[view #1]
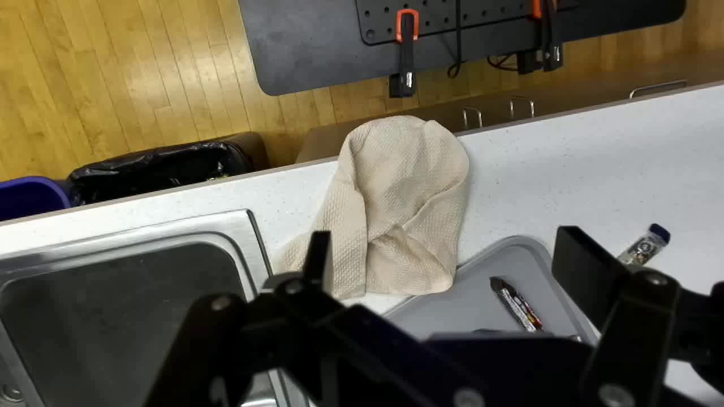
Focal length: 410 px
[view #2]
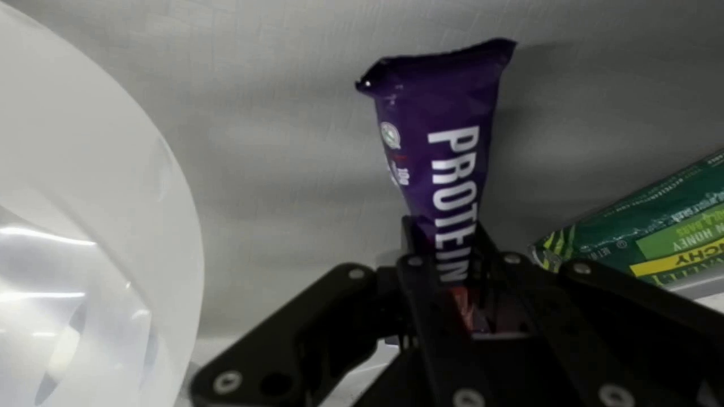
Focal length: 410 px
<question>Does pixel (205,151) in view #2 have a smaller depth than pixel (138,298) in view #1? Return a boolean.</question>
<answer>true</answer>
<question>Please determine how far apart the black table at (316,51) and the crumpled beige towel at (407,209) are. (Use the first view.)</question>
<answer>24.9 cm</answer>
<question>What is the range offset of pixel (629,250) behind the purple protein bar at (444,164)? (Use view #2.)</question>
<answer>4.5 cm</answer>
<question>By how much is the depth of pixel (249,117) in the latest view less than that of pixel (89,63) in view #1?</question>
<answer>113.2 cm</answer>
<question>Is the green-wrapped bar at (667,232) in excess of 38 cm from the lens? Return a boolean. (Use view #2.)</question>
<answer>false</answer>
